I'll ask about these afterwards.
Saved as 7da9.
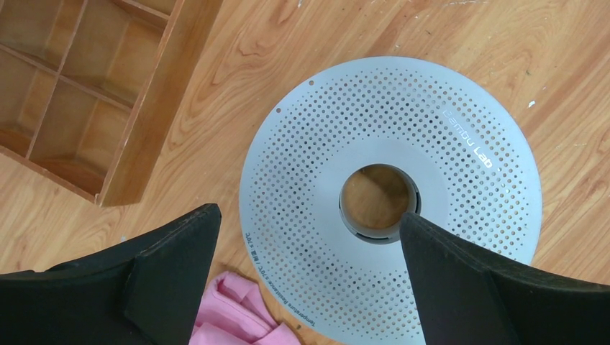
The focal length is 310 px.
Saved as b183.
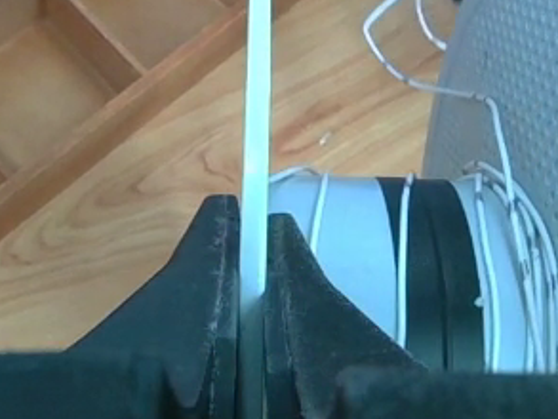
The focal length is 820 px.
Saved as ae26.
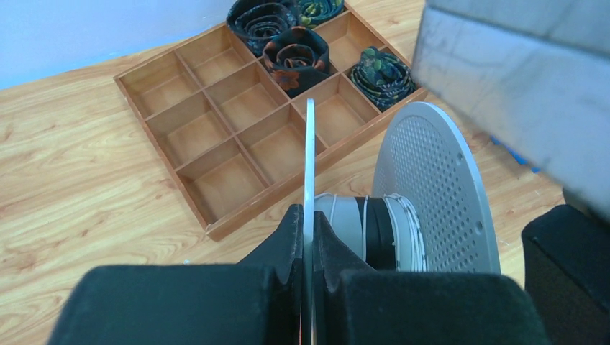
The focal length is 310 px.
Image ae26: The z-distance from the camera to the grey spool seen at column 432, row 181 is six inches.
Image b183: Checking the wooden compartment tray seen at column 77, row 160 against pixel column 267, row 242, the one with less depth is pixel column 267, row 242.
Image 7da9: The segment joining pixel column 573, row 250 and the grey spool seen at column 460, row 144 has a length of six inches.
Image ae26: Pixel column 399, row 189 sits eight inches from the camera.
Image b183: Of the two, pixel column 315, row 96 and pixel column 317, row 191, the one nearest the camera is pixel column 317, row 191.
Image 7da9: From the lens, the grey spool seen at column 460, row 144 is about eight inches away.
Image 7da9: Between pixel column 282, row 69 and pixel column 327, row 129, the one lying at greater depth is pixel column 282, row 69.
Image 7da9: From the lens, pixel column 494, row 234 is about eight inches away.
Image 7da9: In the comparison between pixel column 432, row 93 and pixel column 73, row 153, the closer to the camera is pixel column 432, row 93.
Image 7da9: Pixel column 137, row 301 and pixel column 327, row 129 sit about six inches from each other.
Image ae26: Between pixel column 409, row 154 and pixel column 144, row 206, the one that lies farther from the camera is pixel column 144, row 206.
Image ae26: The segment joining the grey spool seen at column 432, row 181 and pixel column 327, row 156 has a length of nine inches.
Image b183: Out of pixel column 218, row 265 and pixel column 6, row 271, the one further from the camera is pixel column 6, row 271.
